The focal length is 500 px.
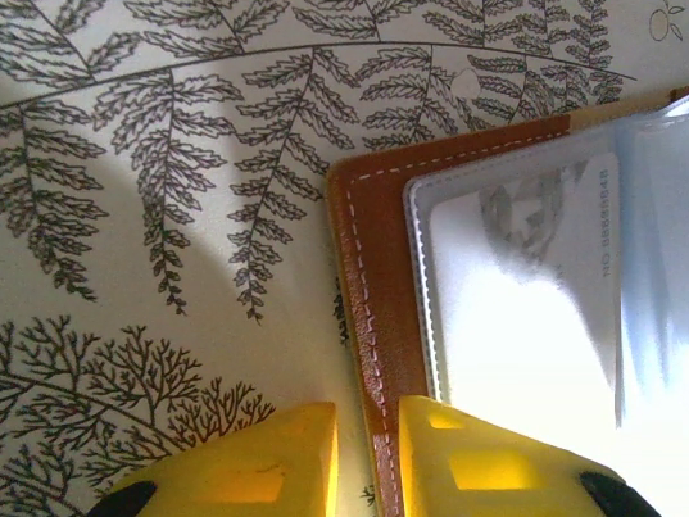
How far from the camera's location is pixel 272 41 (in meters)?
0.077

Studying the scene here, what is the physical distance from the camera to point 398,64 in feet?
0.290

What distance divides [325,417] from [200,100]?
54mm

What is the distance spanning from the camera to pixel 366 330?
0.291 ft

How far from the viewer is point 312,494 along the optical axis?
0.210 ft

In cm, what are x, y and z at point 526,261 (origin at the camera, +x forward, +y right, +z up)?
(9.9, 3.6, 0.0)

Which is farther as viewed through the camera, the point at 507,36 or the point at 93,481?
the point at 507,36

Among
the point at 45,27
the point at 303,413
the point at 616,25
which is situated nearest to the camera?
the point at 45,27

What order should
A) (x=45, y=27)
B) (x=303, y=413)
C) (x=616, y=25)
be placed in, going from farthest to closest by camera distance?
(x=616, y=25), (x=303, y=413), (x=45, y=27)

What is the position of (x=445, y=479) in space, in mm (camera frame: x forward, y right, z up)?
(64, 13, -28)

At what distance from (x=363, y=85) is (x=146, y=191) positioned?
0.132 ft

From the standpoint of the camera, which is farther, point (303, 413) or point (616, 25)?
point (616, 25)

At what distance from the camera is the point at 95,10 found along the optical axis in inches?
2.57

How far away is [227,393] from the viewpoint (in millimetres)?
84

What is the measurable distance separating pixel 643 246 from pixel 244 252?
0.098 m

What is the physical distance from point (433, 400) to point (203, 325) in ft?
0.136

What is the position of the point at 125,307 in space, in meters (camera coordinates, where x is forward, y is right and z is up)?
(0.074, -0.032, -0.007)

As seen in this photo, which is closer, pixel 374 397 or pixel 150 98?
pixel 150 98

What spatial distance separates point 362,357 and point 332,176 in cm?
3.3

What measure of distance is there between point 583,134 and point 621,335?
2.16 inches

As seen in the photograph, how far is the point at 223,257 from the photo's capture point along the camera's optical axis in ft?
0.262

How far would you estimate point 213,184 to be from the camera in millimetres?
77

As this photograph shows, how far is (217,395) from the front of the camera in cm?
8.3
